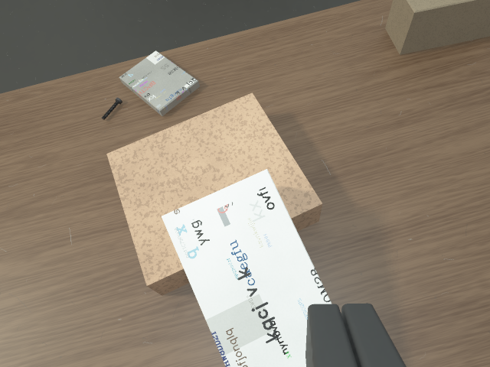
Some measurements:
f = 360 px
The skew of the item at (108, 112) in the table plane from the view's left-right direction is 61°.
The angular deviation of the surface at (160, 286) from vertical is 0°.
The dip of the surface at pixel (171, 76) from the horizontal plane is 0°.
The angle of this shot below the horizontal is 61°.
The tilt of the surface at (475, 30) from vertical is 0°.
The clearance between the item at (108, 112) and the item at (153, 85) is 13 millimetres.
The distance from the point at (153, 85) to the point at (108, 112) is 43 millimetres.
